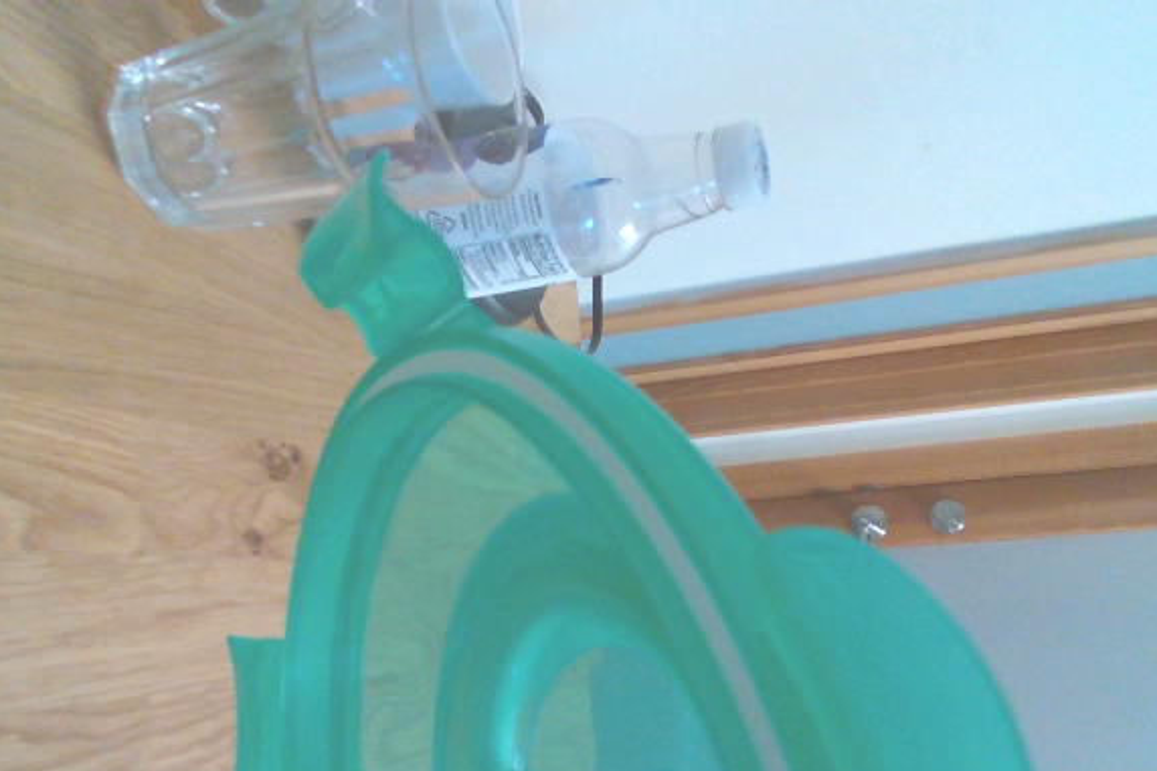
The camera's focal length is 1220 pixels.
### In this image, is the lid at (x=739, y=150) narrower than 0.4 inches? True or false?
False.

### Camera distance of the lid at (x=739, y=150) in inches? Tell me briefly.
About 20 inches from the camera.

